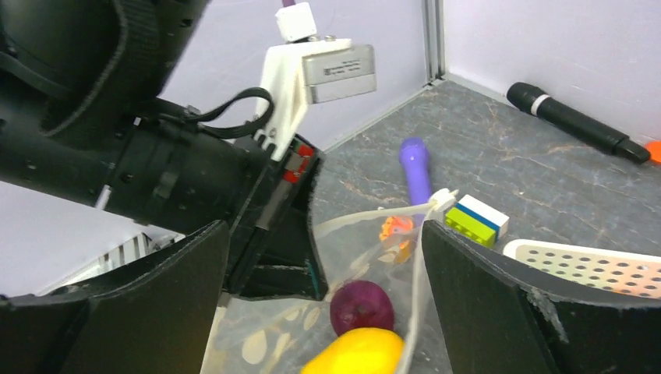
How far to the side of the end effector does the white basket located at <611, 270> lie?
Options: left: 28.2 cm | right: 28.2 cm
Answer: right: 28.2 cm
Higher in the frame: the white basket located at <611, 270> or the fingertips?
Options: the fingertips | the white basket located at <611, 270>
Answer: the fingertips
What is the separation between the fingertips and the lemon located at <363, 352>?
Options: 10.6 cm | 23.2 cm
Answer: 23.2 cm
